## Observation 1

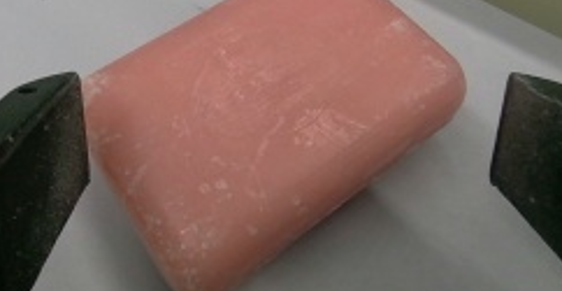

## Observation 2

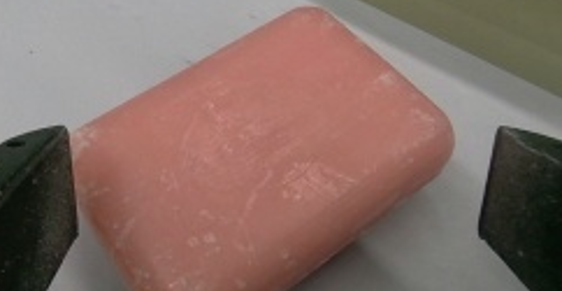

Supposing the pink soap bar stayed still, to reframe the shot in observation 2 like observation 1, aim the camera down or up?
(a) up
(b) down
b
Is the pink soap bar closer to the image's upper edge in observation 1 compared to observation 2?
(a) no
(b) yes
b
